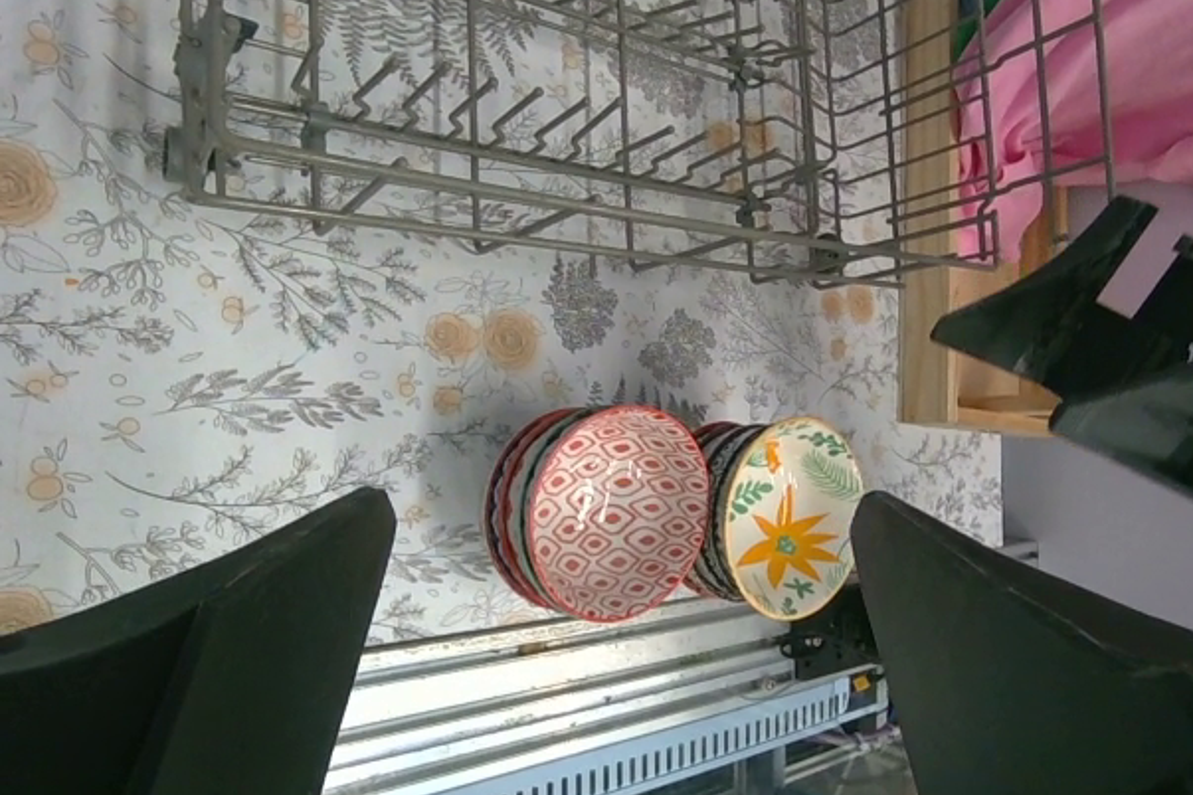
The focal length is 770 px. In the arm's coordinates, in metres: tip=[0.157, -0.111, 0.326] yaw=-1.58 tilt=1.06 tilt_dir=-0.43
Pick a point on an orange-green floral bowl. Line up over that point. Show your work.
Orange-green floral bowl: at (794, 493)
Spot straight below the gripper: (269, 454)
Gap right in the image ≈ 0.311 m
Gap up in the image ≈ -0.028 m
Image right, in the arm's axes = (cos(yaw), sin(yaw)) = (cos(-1.58), sin(-1.58)) = (-0.009, -1.000)
Image up, in the arm's axes = (-sin(yaw), cos(yaw)) = (1.000, -0.009)
Move = gap right × image right + gap up × image up = 0.311 × (-0.009, -1.000) + (-0.028) × (1.000, -0.009) = (-0.031, -0.311) m
Target = tip + move = (0.157, -0.111) + (-0.031, -0.311) = (0.126, -0.422) m
Distance to move = √((-0.031)² + (-0.311)²) = 0.313 m
Lined up already (within 0.02 m)? 0.313 ≥ 0.02, so no
